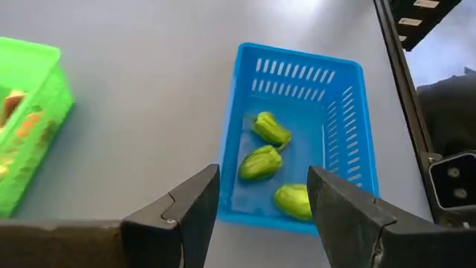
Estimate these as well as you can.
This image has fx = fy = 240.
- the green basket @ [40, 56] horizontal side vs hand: left
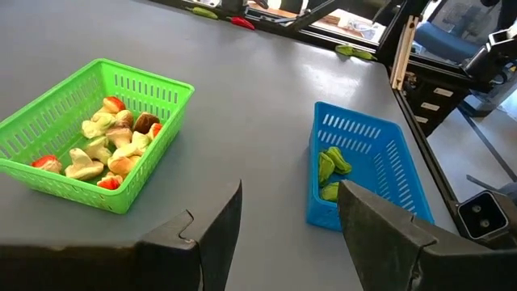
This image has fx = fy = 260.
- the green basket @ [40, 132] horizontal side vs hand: left
